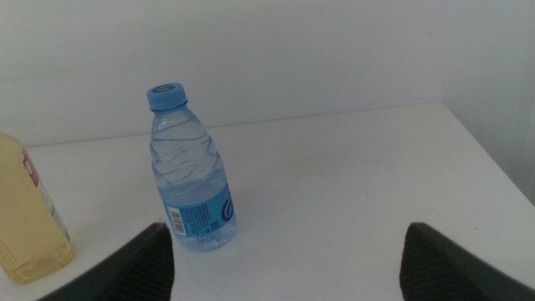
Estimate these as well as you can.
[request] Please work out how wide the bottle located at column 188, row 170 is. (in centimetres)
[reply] ~6.2 centimetres
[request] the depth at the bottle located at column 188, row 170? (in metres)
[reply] ~0.339 metres
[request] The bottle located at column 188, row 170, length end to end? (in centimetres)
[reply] ~16.6 centimetres
